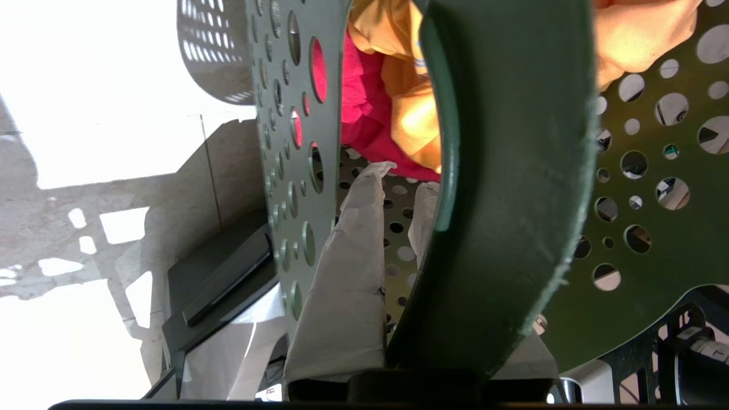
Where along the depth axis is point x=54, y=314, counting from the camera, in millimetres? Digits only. 547
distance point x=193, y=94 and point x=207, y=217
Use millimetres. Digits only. 191
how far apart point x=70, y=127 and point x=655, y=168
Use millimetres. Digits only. 576
